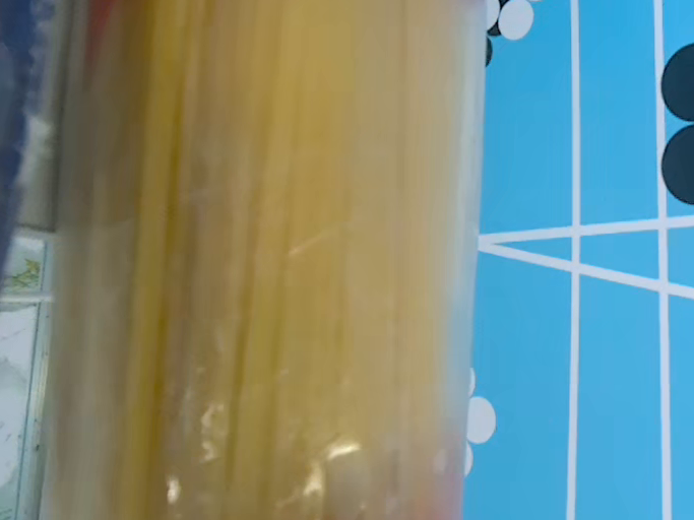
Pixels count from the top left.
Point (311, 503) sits 9cm from the camera.
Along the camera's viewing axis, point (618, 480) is 29cm out.
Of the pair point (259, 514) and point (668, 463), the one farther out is point (668, 463).
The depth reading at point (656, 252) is 28cm.
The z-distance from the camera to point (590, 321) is 30cm.
